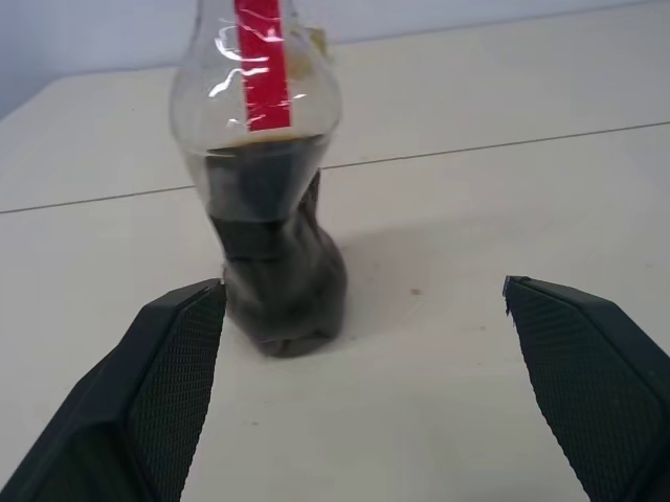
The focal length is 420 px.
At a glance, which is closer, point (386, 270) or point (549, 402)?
point (549, 402)

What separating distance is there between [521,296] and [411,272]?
0.355ft

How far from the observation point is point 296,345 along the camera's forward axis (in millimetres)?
176

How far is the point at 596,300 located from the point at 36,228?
1.030ft

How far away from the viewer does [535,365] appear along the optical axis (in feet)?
0.293

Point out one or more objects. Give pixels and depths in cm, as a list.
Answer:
- red label (263,59): 11.3 cm

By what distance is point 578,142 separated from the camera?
28.8 centimetres

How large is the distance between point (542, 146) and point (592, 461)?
26.5cm

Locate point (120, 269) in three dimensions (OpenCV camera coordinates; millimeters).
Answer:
(-119, 9, 229)

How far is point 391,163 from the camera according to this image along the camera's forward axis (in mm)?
290

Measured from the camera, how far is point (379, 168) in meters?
0.285

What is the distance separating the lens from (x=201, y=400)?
0.083 meters

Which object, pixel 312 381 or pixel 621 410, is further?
pixel 312 381

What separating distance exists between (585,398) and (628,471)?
1.2 centimetres

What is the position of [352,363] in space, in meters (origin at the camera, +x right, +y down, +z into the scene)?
(0.007, 0.044, 0.166)

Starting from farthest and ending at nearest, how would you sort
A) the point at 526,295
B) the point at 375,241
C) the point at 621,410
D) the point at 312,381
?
the point at 375,241 → the point at 312,381 → the point at 526,295 → the point at 621,410

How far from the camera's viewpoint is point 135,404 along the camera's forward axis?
5.8 cm

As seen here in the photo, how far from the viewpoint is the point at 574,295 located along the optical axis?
0.081 m
